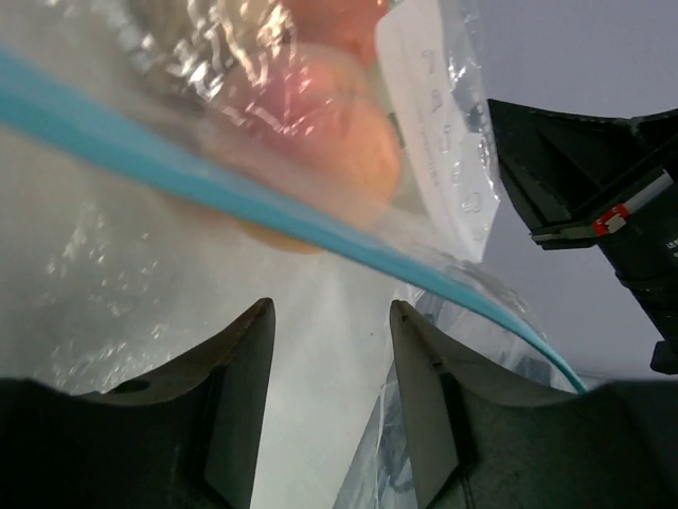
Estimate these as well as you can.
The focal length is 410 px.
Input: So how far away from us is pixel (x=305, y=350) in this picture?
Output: ~245 mm
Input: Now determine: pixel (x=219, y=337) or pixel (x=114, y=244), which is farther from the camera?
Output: pixel (x=114, y=244)
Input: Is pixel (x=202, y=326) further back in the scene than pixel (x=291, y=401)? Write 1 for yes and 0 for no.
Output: 0
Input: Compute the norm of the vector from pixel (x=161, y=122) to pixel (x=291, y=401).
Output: ~162 mm
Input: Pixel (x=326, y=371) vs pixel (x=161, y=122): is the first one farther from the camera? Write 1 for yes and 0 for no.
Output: 1
